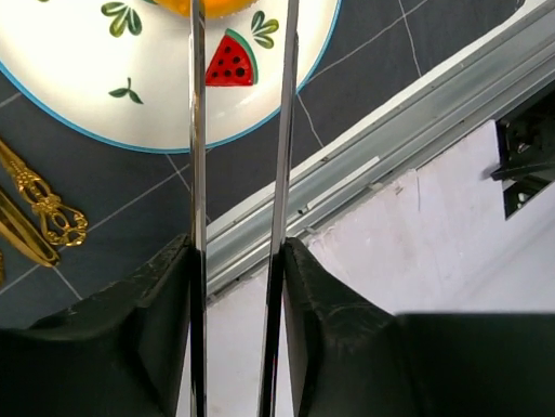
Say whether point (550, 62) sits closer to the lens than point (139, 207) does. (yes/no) no
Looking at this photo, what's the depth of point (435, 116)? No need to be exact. 14 in
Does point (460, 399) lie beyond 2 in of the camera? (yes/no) no
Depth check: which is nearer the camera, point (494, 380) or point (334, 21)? point (494, 380)
